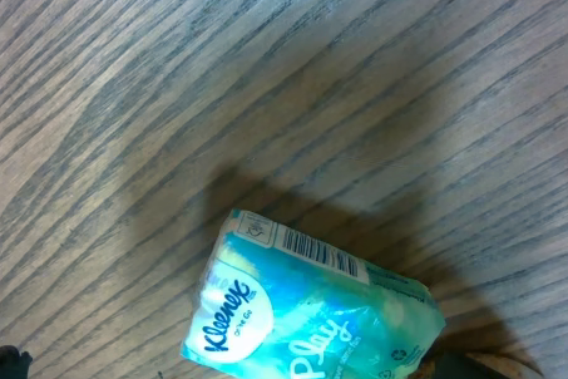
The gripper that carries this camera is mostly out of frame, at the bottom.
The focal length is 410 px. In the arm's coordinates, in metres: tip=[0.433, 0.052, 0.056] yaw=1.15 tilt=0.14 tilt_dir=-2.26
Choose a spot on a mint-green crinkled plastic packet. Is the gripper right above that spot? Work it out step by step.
Mint-green crinkled plastic packet: at (314, 324)
Where the gripper would land: (254, 291)
Gap right in the image: about 0.019 m
Gap up in the image: about -0.010 m
Image right, in the arm's axes = (cos(yaw), sin(yaw)) = (cos(1.15), sin(1.15)) = (0.408, 0.913)
Image up, in the arm's axes = (-sin(yaw), cos(yaw)) = (-0.913, 0.408)
Move = gap right * image right + gap up * image up = 0.019 * (0.408, 0.913) + (-0.010) * (-0.913, 0.408) = (0.017, 0.013) m
Target = tip + move = (0.433, 0.052) + (0.017, 0.013) = (0.450, 0.065) m
Length of the move = sqrt(0.017^2 + 0.013^2) = 0.021 m
Lined up (within 0.02 m)? 0.021 >= 0.02, so no
